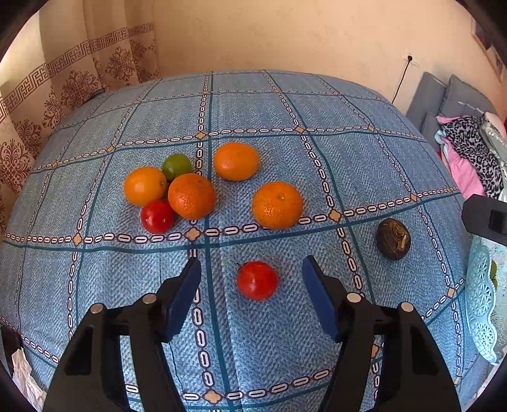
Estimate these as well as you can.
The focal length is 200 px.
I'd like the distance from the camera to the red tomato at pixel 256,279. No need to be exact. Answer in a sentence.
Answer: In this image, the depth of the red tomato at pixel 256,279 is roughly 118 mm.
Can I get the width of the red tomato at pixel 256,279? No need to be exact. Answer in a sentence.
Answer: To grasp the red tomato at pixel 256,279, the gripper must open about 27 mm.
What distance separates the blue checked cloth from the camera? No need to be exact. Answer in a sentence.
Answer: The distance from the camera to the blue checked cloth is 226 mm.
